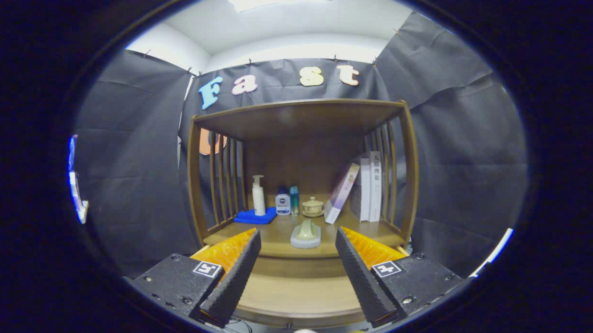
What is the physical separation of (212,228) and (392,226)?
0.55 meters

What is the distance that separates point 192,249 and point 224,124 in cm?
137.3

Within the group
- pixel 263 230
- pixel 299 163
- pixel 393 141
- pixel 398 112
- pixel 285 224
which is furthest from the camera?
pixel 299 163

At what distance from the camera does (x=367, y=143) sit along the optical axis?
591mm

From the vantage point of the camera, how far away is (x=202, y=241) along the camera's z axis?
0.33 metres

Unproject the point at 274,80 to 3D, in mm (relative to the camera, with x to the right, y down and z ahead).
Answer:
(-197, -873, 1161)

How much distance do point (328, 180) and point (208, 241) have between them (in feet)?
1.72

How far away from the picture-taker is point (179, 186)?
3.342 ft

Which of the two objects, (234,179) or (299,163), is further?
(299,163)

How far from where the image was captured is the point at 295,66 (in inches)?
45.97

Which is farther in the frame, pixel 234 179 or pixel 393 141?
pixel 234 179

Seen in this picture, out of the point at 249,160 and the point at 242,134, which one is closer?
the point at 242,134

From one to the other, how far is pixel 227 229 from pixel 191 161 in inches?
10.84

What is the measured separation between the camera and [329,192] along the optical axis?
0.64 meters

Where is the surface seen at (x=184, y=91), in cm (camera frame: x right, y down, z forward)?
(-116.1, -89.6, 107.0)

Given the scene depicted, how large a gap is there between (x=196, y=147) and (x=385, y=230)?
2.023ft

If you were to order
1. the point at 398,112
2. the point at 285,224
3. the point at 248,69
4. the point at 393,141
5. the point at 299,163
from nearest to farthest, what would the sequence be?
1. the point at 398,112
2. the point at 393,141
3. the point at 285,224
4. the point at 299,163
5. the point at 248,69

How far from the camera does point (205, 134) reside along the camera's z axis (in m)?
1.05

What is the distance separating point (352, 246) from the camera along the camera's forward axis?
10.0 centimetres

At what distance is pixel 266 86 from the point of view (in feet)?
3.80

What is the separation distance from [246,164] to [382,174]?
0.56 metres

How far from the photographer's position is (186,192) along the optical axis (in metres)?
1.03

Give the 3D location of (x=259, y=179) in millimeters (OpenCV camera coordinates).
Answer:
(-150, 60, 608)
